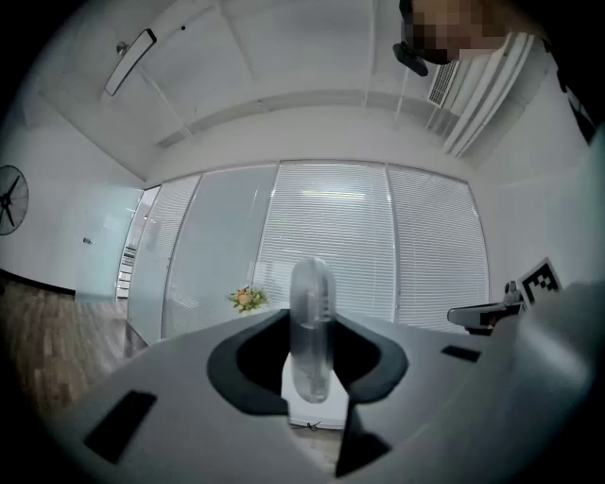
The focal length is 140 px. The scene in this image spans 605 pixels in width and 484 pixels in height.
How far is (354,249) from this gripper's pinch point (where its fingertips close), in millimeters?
934

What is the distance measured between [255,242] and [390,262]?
40.30 inches

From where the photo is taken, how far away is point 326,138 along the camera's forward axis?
130.2cm

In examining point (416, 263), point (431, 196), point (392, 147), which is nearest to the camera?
point (416, 263)

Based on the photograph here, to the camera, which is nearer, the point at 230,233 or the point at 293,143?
the point at 230,233

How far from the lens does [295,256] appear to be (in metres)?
1.027

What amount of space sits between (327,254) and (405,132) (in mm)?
1733

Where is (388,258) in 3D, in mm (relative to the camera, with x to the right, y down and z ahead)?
(601, 127, 915)

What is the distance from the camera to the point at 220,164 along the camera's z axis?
4.651ft

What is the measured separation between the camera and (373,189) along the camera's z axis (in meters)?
1.086

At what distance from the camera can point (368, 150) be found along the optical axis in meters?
1.192

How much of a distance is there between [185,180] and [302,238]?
179.7 centimetres

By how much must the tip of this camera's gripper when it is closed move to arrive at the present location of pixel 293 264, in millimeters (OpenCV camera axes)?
(-77, 117, 902)

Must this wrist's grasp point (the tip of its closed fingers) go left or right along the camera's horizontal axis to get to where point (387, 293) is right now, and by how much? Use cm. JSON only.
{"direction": "right", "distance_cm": 56.0}

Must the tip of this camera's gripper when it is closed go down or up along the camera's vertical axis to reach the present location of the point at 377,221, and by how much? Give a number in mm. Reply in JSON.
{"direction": "up", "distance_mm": 198}

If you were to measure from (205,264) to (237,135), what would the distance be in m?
1.685

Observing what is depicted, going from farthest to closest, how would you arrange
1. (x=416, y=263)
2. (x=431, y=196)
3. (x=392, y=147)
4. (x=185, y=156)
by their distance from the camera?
(x=185, y=156)
(x=392, y=147)
(x=431, y=196)
(x=416, y=263)

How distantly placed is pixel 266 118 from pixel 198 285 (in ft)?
7.219

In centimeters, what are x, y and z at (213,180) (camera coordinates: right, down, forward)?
(-102.1, -68.9, 138.7)

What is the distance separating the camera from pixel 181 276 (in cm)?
109.3

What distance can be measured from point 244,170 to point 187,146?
168.0 cm

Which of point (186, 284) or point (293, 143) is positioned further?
point (293, 143)

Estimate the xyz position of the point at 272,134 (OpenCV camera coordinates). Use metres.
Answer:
(-0.360, -1.259, 1.439)

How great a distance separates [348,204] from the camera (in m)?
1.081

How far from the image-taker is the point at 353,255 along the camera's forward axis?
963 mm

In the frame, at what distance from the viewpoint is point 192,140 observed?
5.893 feet

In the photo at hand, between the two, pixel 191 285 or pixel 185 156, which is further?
pixel 185 156
